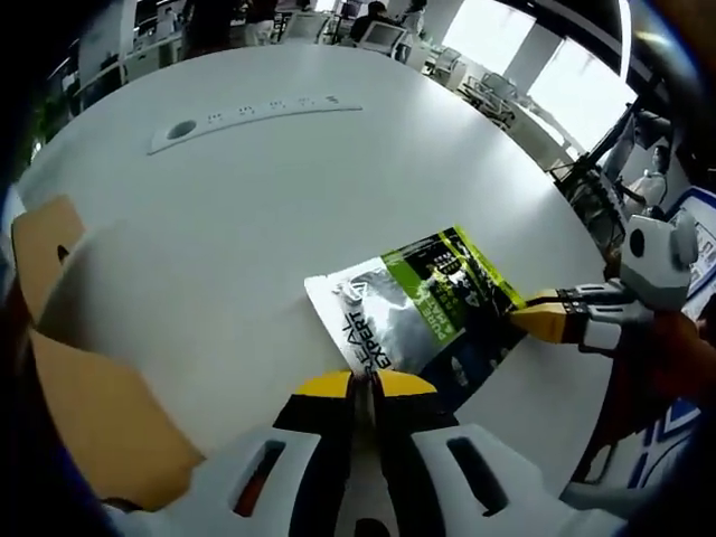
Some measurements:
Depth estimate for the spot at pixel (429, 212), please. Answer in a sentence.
The distance between the camera and the spot at pixel (429, 212) comes out to 20.8 centimetres.

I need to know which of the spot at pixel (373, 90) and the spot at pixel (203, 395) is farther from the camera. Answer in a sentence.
Looking at the spot at pixel (373, 90) and the spot at pixel (203, 395), the one further back is the spot at pixel (373, 90).

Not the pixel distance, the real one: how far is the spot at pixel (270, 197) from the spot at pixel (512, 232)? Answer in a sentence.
Measured point to point, the spot at pixel (270, 197) and the spot at pixel (512, 232) are 25.9 centimetres apart.

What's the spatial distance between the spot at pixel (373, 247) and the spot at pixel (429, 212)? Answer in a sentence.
The vector from the spot at pixel (373, 247) to the spot at pixel (429, 212) has a length of 7.4 centimetres.

